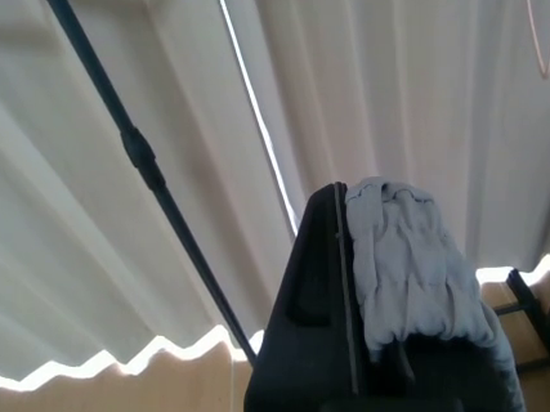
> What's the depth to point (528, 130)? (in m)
0.847m or so.
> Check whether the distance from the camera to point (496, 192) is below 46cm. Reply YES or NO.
NO.
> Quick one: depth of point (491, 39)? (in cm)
Approximately 70.6cm.
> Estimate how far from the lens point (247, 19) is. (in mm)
Somewhere near 636mm.
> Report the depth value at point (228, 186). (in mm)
The depth is 929mm.
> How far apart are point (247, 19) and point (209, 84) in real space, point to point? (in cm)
About 14.8cm, straight-line.
